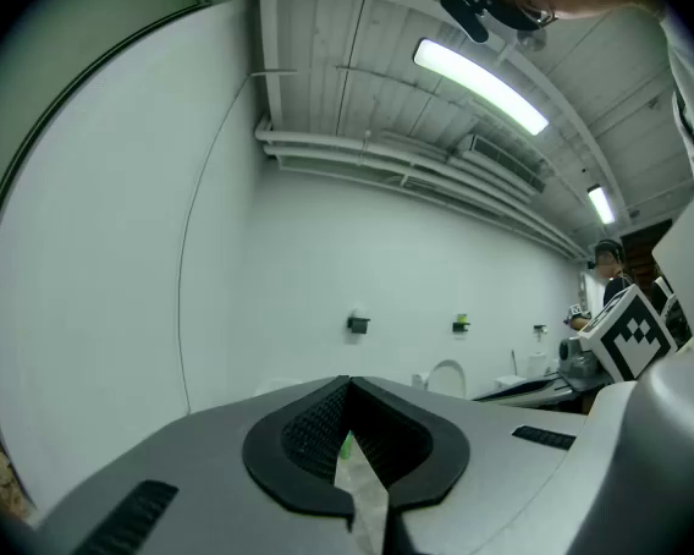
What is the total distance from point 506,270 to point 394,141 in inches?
85.02

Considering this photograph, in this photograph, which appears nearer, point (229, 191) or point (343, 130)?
point (229, 191)

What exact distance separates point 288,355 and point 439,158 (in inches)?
90.53

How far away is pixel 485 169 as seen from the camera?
1.49m

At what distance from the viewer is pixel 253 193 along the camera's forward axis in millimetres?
1566

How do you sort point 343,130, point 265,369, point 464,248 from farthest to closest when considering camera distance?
point 464,248
point 343,130
point 265,369

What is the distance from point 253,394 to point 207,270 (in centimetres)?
108.5

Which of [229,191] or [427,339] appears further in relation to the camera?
[427,339]

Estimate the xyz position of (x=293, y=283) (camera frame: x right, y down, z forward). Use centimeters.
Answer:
(-45.1, 4.5, 153.3)

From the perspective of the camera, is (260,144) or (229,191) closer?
(229,191)

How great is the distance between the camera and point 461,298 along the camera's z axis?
1831mm

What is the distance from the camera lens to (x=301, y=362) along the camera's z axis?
143.5 cm

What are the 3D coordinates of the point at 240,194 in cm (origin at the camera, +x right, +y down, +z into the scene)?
(-84.6, -66.4, 128.8)

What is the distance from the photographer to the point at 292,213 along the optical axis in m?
1.63

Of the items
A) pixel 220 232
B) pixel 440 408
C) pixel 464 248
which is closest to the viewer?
pixel 440 408

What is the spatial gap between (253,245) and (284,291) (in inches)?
19.69

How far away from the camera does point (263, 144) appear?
1.47 meters

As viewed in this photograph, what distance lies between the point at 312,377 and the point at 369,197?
178.8 centimetres

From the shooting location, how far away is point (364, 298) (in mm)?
1627

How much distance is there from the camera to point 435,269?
1819mm

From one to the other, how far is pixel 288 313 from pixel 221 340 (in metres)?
0.58

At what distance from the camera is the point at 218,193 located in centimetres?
97.6

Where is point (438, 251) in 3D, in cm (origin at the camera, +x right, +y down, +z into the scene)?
(97.4, -28.7, 186.2)
